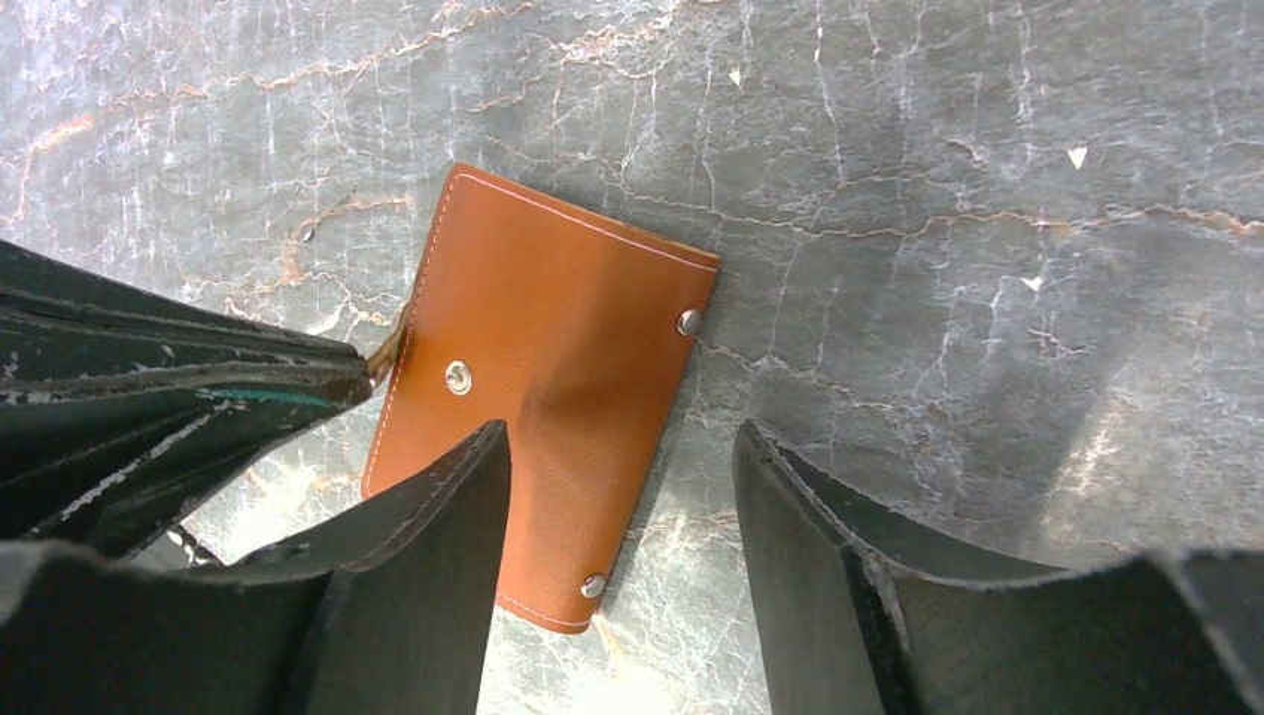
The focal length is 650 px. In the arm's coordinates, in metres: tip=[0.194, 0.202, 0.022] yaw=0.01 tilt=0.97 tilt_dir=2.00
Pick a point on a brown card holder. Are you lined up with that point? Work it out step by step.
Brown card holder: at (546, 343)
Spot straight below the gripper: (631, 429)
Gap right in the image ≈ -0.020 m
Gap up in the image ≈ 0.020 m
Image right, in the arm's axes = (cos(yaw), sin(yaw)) = (cos(0.01), sin(0.01)) = (1.000, 0.010)
Image up, in the arm's axes = (-sin(yaw), cos(yaw)) = (-0.010, 1.000)
Move = gap right × image right + gap up × image up = -0.020 × (1.000, 0.010) + 0.020 × (-0.010, 1.000) = (-0.020, 0.020) m
New position = tip + move = (0.194, 0.202) + (-0.020, 0.020) = (0.174, 0.222) m
Distance to move = √((-0.020)² + 0.020²) = 0.028 m
Lined up (within 0.02 m)? 0.028 ≥ 0.02, so no
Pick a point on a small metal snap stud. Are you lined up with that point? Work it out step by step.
Small metal snap stud: at (458, 379)
Spot straight below the gripper: (631, 429)
Gap right in the image ≈ -0.047 m
Gap up in the image ≈ 0.011 m
Image right, in the arm's axes = (cos(yaw), sin(yaw)) = (cos(0.01), sin(0.01)) = (1.000, 0.010)
Image up, in the arm's axes = (-sin(yaw), cos(yaw)) = (-0.010, 1.000)
Move = gap right × image right + gap up × image up = -0.047 × (1.000, 0.010) + 0.011 × (-0.010, 1.000) = (-0.047, 0.011) m
New position = tip + move = (0.194, 0.202) + (-0.047, 0.011) = (0.147, 0.213) m
Distance to move = √((-0.047)² + 0.011²) = 0.048 m
Lined up (within 0.02 m)? 0.048 ≥ 0.02, so no
